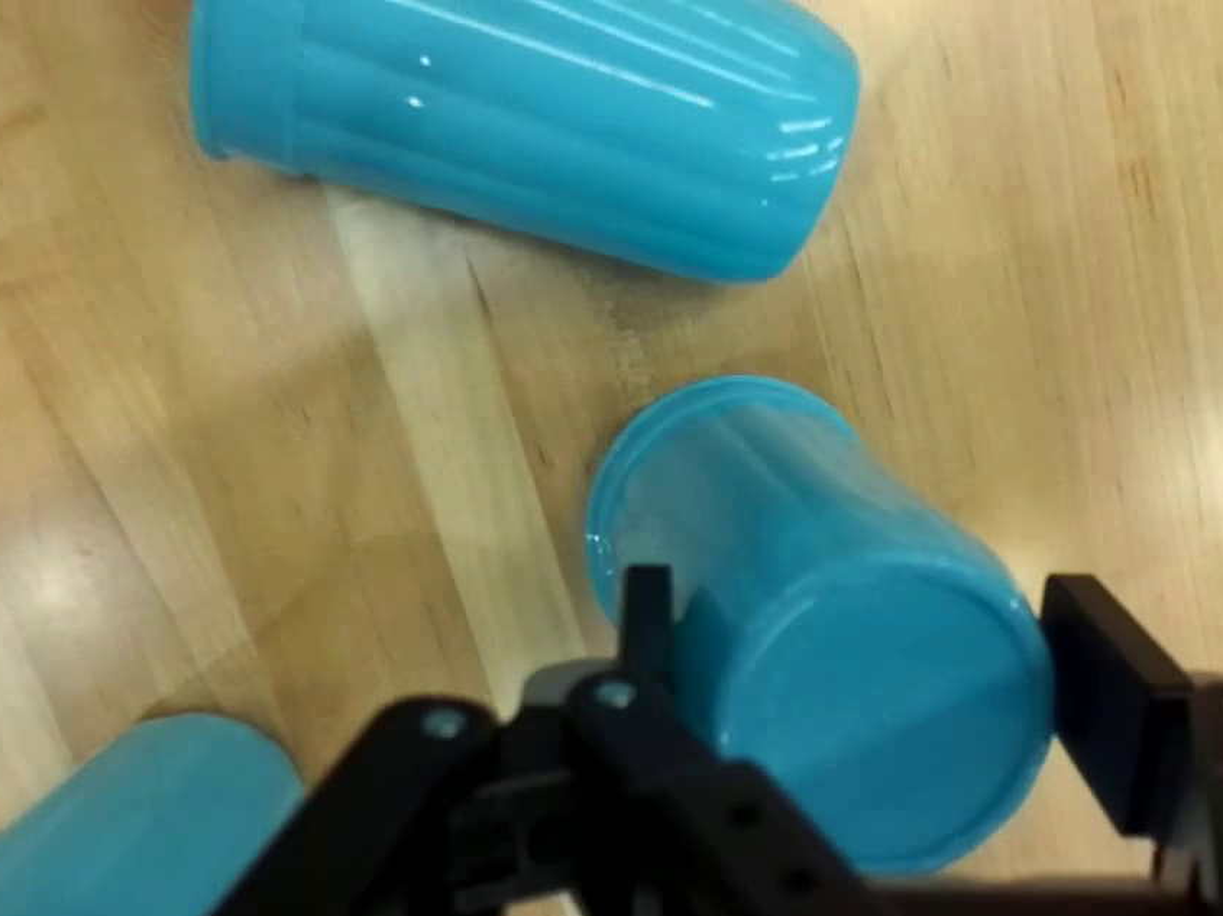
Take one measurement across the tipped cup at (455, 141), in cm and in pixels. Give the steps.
True size: about 12.6 cm
Opposite edges: (200, 141), (848, 141)
Apparent size = 848 - 200 = 648 px
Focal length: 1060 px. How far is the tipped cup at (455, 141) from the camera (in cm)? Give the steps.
Distance from the camera = focal length * true size / apparent size = 1060 * 12.6 / 648 = 20.6 cm
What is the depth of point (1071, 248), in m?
0.277
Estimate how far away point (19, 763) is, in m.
0.271
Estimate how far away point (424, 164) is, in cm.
20.4
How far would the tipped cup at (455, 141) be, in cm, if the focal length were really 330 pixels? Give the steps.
Distance from the camera = focal length * true size / apparent size = 330 * 12.6 / 648 = 6.4 cm
